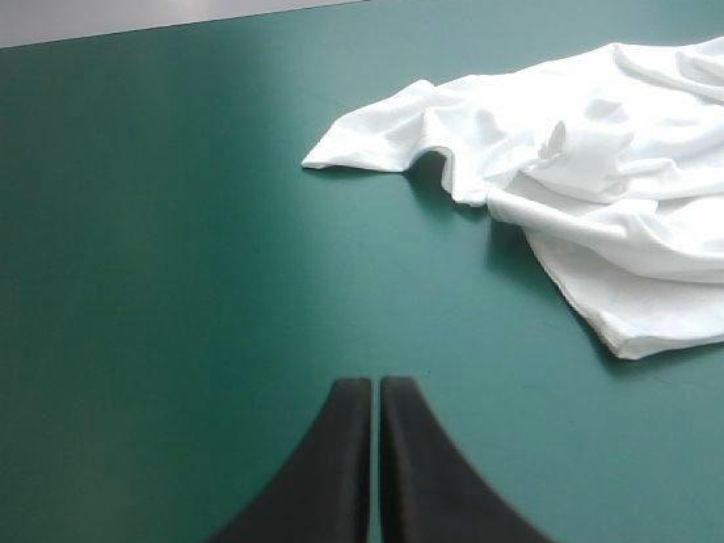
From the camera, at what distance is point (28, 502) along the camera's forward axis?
0.301 m

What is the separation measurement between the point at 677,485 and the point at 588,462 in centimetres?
3.6

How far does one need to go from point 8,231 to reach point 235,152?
165 millimetres

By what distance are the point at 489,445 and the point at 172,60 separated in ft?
1.650

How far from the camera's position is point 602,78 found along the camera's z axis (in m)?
0.528

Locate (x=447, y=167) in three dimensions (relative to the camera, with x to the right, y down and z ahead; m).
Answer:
(0.060, -0.073, 0.447)

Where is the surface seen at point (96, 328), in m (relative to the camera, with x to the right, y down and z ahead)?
(-0.152, 0.033, 0.377)

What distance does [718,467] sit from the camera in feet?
0.928

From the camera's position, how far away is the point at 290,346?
1.160 feet

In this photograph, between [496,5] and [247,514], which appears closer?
[247,514]

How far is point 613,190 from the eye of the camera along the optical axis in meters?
0.410

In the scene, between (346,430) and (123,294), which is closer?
(346,430)

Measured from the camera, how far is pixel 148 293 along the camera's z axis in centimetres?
39.4

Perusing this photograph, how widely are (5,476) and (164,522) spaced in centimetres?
8.5

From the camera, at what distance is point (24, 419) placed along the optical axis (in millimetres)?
335

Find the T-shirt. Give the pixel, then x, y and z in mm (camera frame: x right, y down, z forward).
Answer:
(640,193), at (176, -50, 409)

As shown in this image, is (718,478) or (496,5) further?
(496,5)

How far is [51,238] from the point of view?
441 mm
